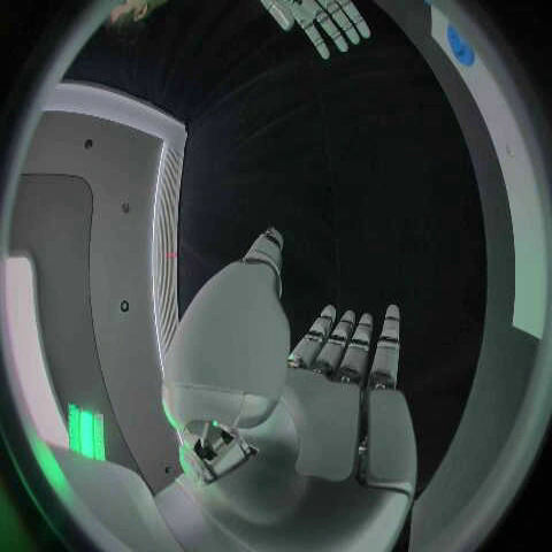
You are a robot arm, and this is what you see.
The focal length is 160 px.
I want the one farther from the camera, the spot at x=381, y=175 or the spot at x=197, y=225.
Comparing the spot at x=197, y=225 and the spot at x=381, y=175, the more distant object is the spot at x=197, y=225.
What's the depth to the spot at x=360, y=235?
The scene depth at the spot at x=360, y=235 is 0.461 m.
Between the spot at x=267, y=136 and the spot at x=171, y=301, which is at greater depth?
Checking the spot at x=267, y=136 against the spot at x=171, y=301, the farther from the camera turns out to be the spot at x=171, y=301.
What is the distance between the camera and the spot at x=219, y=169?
The scene depth at the spot at x=219, y=169 is 0.824 m.
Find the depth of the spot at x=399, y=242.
From the lens, the spot at x=399, y=242 is about 0.396 m away.
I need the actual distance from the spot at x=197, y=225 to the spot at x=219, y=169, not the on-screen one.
Between the spot at x=197, y=225 and the spot at x=219, y=169, the distance is 0.326 m.
